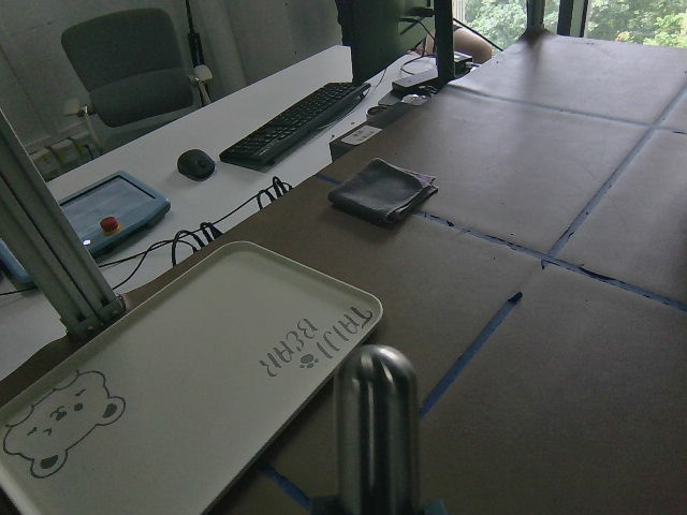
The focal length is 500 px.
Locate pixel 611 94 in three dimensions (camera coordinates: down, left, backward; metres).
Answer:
(-0.260, -0.419, -0.782)

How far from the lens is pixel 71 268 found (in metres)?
0.525

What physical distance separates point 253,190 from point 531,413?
0.721 meters

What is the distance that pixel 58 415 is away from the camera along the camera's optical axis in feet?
1.586

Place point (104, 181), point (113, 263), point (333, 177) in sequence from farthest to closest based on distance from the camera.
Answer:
point (104, 181) > point (113, 263) > point (333, 177)

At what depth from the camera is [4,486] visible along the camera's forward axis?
42.7cm

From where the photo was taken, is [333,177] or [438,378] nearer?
[438,378]

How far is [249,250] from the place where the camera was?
2.019 ft

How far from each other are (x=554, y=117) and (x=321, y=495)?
2.080ft

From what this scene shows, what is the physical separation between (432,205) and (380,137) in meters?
0.214

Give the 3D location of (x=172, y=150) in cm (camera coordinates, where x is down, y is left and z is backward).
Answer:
(-25.5, 39.9, -116.1)

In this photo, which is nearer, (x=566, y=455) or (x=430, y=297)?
(x=566, y=455)

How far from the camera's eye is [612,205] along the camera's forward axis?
21.94 inches

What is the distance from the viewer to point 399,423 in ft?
0.430

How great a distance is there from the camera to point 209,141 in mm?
1166

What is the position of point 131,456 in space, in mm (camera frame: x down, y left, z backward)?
(173, 187, -439)

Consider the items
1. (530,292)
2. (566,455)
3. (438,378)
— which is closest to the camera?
(566,455)

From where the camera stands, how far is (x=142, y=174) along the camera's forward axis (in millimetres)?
1105

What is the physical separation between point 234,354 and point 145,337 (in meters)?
0.111

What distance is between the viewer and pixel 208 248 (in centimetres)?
64.8

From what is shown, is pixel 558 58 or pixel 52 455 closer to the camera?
pixel 52 455

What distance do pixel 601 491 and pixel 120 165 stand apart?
3.678ft

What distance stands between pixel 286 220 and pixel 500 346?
33.4cm
